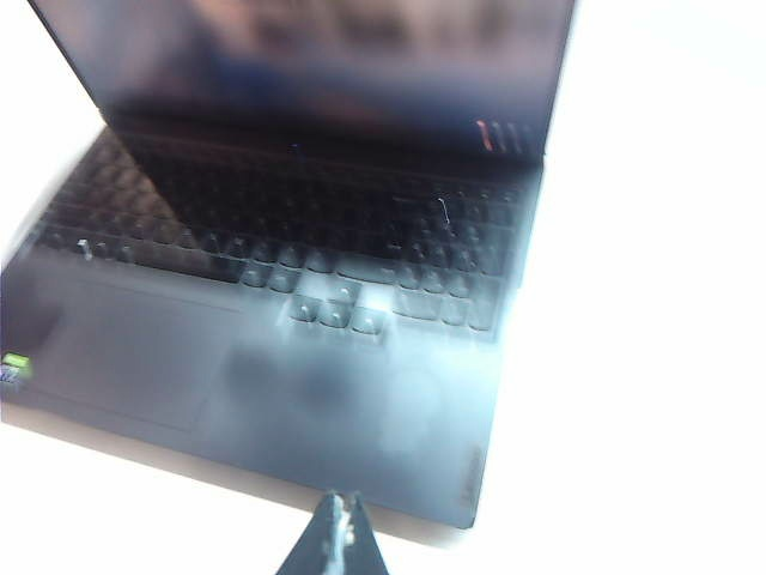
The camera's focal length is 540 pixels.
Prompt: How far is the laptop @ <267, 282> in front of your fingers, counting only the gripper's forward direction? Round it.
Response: approximately 23 cm

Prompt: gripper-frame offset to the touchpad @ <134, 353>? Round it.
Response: left: 15 cm / down: 13 cm / forward: 20 cm

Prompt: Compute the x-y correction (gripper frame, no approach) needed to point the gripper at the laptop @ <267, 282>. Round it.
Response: left: 7 cm / down: 10 cm

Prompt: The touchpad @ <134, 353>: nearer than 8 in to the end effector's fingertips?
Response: no

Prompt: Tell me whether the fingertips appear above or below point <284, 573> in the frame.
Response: above

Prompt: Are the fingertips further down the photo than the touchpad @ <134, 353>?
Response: yes

